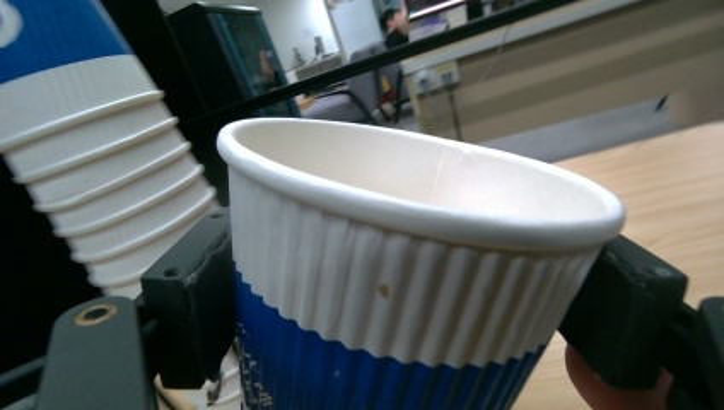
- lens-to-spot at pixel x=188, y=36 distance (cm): 131.4
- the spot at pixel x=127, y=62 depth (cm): 17.9
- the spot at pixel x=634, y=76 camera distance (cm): 132.8
